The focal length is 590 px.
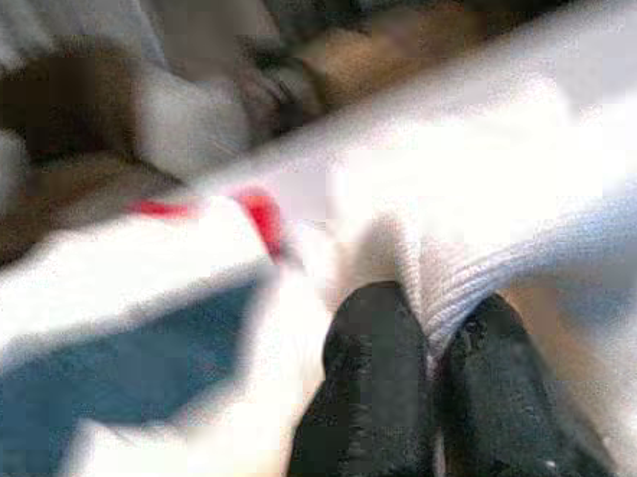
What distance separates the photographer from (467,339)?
0.229 feet

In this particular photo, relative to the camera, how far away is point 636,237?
0.086 metres

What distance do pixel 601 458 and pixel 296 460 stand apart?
33 mm

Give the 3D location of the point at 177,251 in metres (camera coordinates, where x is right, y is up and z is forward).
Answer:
(-0.089, -0.009, 0.385)

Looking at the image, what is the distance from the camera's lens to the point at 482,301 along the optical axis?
0.245 feet

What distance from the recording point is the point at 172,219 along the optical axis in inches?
16.30

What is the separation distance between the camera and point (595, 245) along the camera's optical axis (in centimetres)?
8.3

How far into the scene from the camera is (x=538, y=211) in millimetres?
79

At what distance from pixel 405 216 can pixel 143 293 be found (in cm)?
29.2

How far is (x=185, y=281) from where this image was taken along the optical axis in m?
0.360

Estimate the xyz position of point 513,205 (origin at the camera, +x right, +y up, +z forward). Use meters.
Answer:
(0.027, 0.005, 0.080)

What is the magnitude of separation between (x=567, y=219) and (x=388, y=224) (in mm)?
27

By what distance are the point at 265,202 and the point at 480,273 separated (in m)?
0.352

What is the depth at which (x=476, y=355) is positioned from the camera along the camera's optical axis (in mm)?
68

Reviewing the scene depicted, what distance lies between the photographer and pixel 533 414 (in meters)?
0.061

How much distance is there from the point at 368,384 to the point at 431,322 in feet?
0.048

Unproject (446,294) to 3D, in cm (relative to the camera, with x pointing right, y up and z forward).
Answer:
(1.7, -0.7, 7.6)
